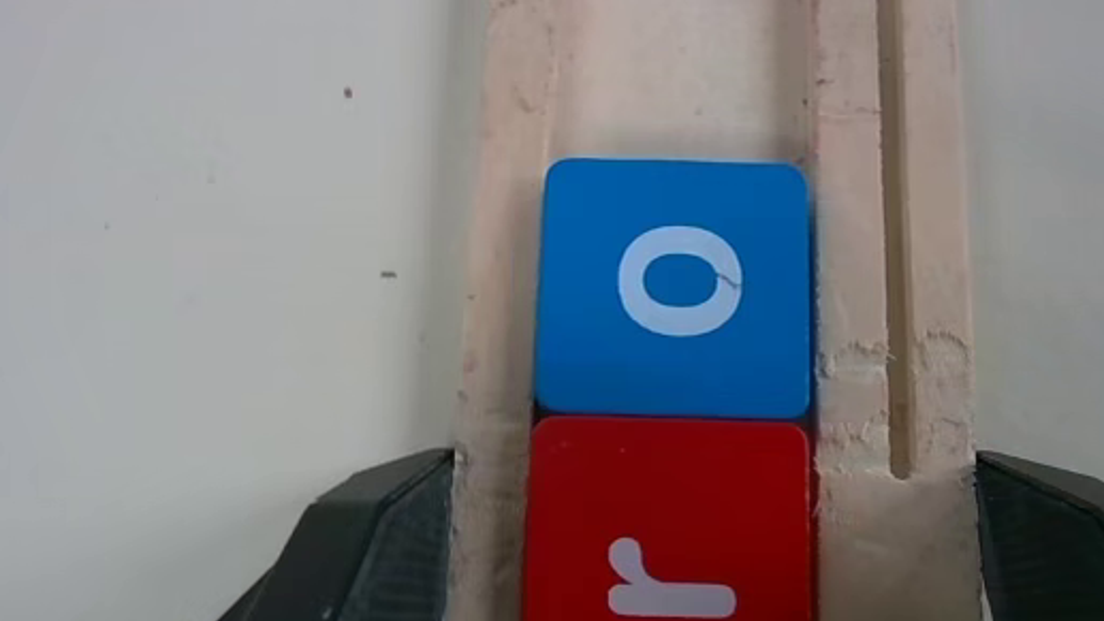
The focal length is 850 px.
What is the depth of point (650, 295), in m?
0.095
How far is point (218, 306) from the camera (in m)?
0.119
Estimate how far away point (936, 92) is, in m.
0.110
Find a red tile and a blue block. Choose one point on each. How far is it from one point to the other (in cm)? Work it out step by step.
Red tile: at (667, 555), depth ≈ 9.4 cm
Blue block: at (677, 263), depth ≈ 9.9 cm
Difference across the image ≈ 3.3 cm
Depth difference = 9.9 - 9.4 = 0.5 cm
Straight-line distance = √(difference across the image² + depth difference²) = √(3.3² + 0.5²) = 3.3 cm
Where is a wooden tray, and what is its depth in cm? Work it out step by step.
Location: (658, 33)
Edge pixels: (464, 337), (970, 337)
Size in pixels = 970 - 464 = 506 px
Actual size ≈ 6.2 cm
Depth = focal length · actual size / size in pixels = 850 · 6.2 / 506 = 10.4 cm
